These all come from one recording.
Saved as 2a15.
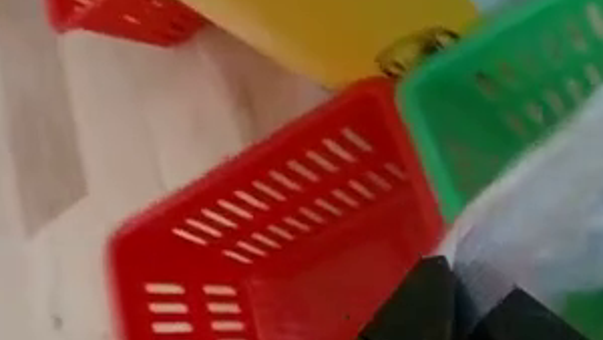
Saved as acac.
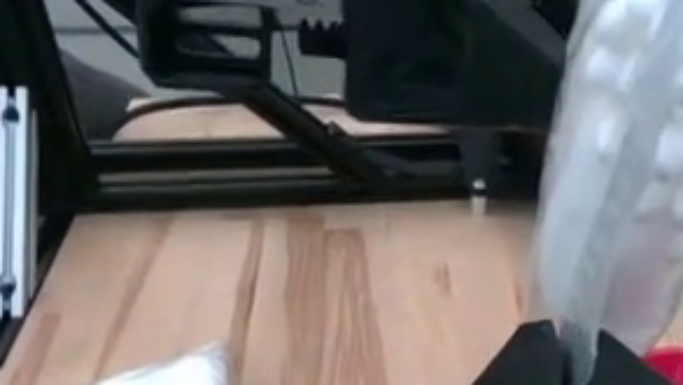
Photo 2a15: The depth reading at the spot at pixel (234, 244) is 24.3 centimeters.
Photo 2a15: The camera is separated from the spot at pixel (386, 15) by 15.9 centimeters.
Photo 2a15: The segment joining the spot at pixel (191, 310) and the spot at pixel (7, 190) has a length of 17.4 centimeters.
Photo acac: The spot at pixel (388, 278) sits 53.1 centimeters from the camera.
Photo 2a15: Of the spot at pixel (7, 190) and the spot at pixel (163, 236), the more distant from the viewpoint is the spot at pixel (7, 190).
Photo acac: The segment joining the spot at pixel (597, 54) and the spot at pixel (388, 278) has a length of 44.2 centimeters.
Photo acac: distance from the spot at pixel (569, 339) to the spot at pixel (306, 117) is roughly 48.6 centimeters
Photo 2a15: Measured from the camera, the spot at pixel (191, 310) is 23.7 centimeters away.
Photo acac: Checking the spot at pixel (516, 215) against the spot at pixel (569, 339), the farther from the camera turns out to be the spot at pixel (516, 215).
